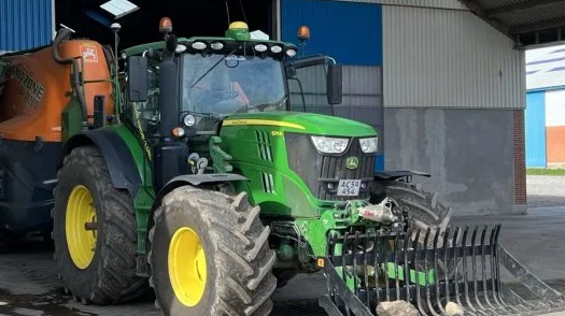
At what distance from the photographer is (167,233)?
793 centimetres

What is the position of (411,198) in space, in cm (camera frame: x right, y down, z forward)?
(113, 35, 865)

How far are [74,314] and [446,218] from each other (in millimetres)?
3612

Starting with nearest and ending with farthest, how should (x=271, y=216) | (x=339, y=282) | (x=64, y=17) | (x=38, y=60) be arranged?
(x=339, y=282), (x=271, y=216), (x=38, y=60), (x=64, y=17)

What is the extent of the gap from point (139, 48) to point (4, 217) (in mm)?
5202

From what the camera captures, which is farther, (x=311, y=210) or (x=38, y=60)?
(x=38, y=60)

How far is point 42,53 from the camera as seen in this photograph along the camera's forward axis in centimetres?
1344

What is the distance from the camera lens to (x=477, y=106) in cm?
2383

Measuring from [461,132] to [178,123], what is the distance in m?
15.8

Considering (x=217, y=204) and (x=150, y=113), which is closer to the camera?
(x=217, y=204)

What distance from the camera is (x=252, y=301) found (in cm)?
718

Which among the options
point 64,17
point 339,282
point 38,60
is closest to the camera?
point 339,282

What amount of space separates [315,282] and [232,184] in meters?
3.51

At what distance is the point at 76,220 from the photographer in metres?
9.84

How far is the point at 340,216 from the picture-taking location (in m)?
7.62

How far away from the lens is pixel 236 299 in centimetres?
715

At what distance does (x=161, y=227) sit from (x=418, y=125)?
15520 mm

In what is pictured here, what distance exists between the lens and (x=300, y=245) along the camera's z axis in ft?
25.5

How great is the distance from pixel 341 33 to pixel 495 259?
1449 centimetres

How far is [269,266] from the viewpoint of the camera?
23.4 ft

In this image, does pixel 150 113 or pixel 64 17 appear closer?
pixel 150 113

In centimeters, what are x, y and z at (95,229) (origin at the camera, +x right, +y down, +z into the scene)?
(-181, 69, 919)

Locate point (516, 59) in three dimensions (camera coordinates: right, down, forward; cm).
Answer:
(574, -245, 2454)
